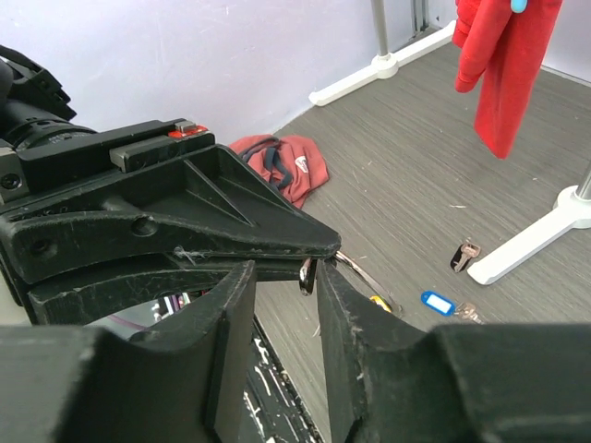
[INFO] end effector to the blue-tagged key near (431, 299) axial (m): 0.17
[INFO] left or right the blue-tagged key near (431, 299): right
